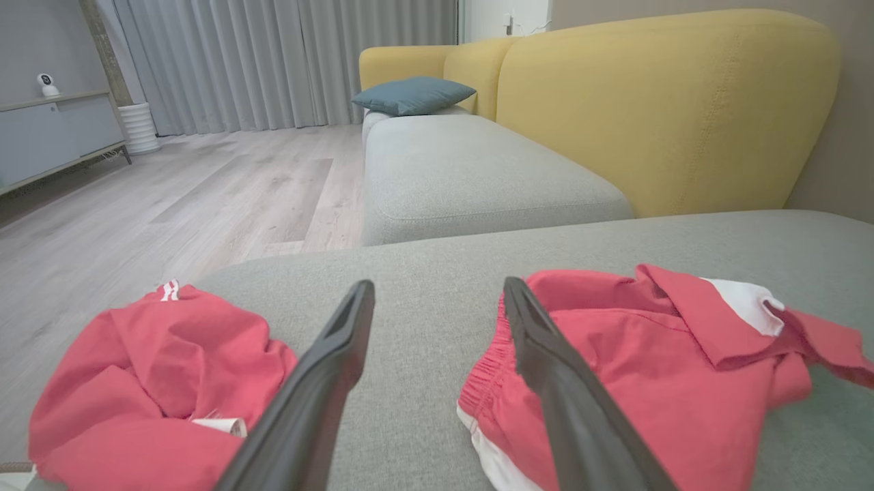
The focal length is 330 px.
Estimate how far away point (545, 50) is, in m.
1.101
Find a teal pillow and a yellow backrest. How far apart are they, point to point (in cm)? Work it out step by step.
Teal pillow: pixel (417, 96), depth ≈ 157.7 cm
Yellow backrest: pixel (678, 101), depth ≈ 61.2 cm
Gap across the image ≈ 72.8 cm
Depth gap = 157.7 − 61.2 = 96.5 cm
Total distance = √(gap across the image² + depth gap²) = √(72.8² + 96.5²) = 120.9 cm
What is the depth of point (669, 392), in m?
0.205
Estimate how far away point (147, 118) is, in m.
2.536
